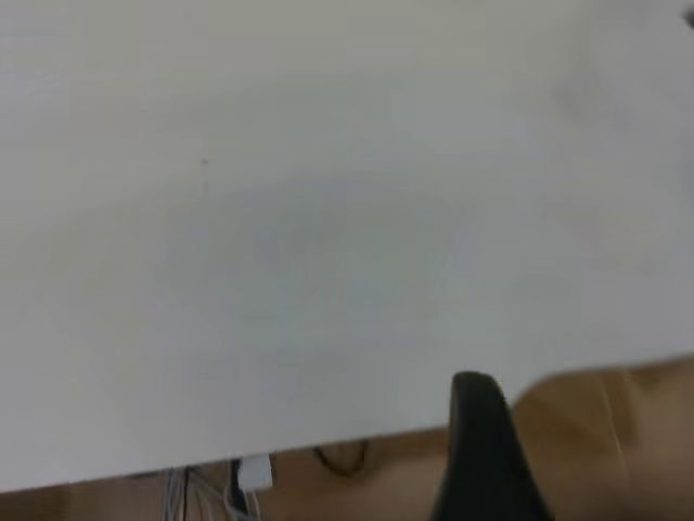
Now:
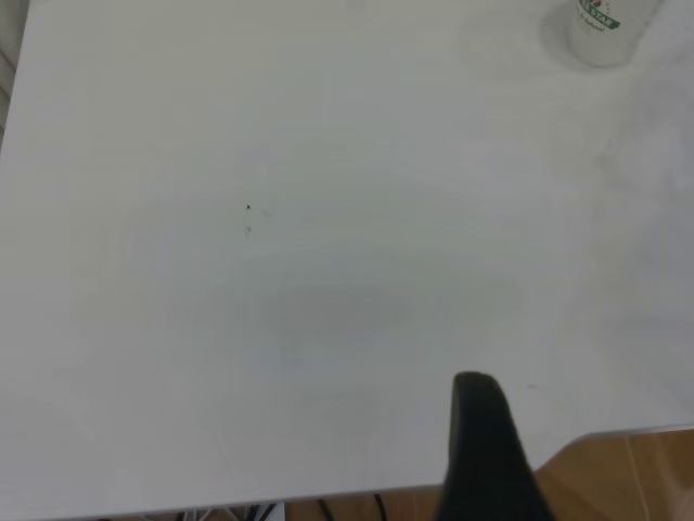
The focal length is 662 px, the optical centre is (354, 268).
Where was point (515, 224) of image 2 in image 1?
[468, 162]
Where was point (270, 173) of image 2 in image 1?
[216, 122]
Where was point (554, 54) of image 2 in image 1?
out of view
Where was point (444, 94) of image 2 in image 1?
[391, 25]
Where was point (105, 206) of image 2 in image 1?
[47, 168]
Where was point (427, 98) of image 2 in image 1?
[374, 30]
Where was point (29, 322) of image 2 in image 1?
out of view
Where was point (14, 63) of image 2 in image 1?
out of view
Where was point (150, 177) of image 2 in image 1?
[90, 133]
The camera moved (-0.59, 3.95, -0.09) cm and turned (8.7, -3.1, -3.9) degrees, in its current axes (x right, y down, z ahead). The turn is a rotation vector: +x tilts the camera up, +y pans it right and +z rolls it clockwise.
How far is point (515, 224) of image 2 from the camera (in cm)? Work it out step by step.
Match in image 1: (468, 162)
Lens distortion: small
Without the rotation = (468, 162) rotated by (-8.7, 3.1, 3.9) degrees = (507, 272)
Parallax in y = 272 - 224 = 48 px
Pixels from centre = 272 - 268 = 4 px
Depth = (focal length * move down - pixels from centre * move ahead) / parallax = (662 * 3.95 - 4 * (-0.09)) / 48 = (2614.9 - (-0.36)) / 48 = 2615.26 / 48 = 54.5 cm
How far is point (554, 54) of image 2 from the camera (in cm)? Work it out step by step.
Match in image 1: out of view, so can't triangulate
Estimated depth: about 60.5 cm
